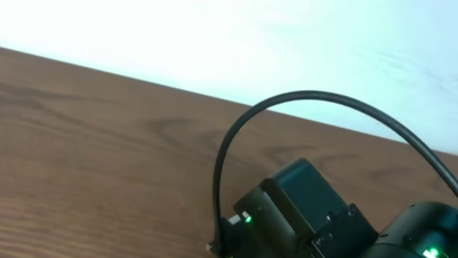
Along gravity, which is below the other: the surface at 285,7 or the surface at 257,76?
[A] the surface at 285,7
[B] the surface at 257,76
[B]
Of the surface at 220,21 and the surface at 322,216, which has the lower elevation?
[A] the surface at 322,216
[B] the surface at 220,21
[B]
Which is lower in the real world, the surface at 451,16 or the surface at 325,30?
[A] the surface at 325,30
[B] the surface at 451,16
[A]
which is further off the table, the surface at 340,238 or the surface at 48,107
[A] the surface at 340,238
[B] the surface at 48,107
[A]
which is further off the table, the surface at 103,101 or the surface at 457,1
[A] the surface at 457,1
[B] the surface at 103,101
[A]
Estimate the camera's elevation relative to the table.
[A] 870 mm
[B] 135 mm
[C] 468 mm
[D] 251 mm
[C]
